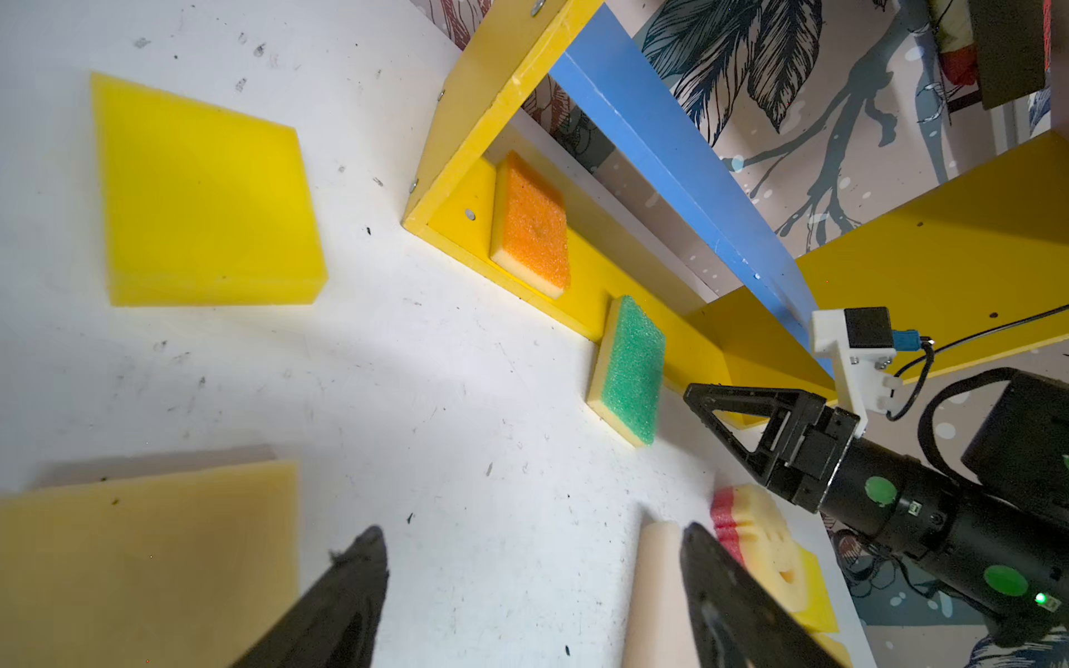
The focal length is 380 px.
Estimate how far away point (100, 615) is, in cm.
10.0
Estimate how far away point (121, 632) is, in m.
0.101
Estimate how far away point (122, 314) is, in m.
0.143
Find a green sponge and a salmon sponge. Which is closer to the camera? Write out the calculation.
Green sponge: pixel (629, 369), depth ~ 33.5 cm
Salmon sponge: pixel (529, 232), depth ~ 30.3 cm
Compare the depths: 30.3 < 33.5
Closer: salmon sponge
